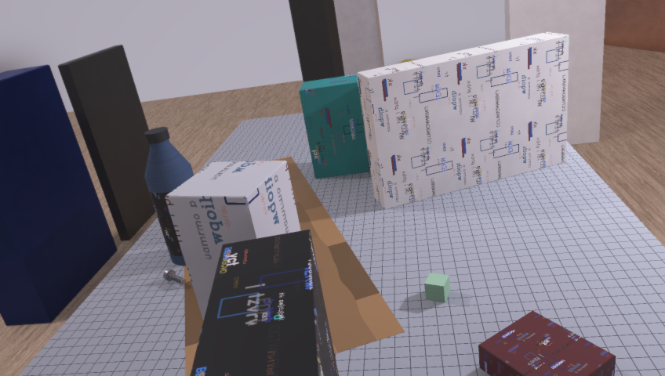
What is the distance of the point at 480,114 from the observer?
783 millimetres

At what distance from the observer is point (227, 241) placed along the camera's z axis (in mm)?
384

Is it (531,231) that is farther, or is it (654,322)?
(531,231)

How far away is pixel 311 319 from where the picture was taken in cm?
24.5

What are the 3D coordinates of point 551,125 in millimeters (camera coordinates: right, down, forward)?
(344, -98, 822)

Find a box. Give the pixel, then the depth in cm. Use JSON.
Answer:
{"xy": [465, 117], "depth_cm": 77.9}

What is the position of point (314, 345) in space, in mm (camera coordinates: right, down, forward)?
(-8, 69, 228)

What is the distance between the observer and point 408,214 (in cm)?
77.3

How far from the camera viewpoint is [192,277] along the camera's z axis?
41.3 cm

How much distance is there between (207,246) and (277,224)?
0.181 feet

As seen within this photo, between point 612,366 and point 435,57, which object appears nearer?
point 612,366

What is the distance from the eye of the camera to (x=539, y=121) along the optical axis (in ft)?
2.670

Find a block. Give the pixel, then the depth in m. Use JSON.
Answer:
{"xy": [437, 287], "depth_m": 0.567}

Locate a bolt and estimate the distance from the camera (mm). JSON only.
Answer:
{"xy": [172, 276], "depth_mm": 693}

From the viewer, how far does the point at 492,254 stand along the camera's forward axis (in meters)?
0.643

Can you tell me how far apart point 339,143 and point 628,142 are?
2.127 m

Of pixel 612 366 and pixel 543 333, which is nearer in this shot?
pixel 612 366

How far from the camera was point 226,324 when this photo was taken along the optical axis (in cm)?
25.2

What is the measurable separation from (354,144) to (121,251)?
1721 mm

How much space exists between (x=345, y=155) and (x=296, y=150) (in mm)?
216
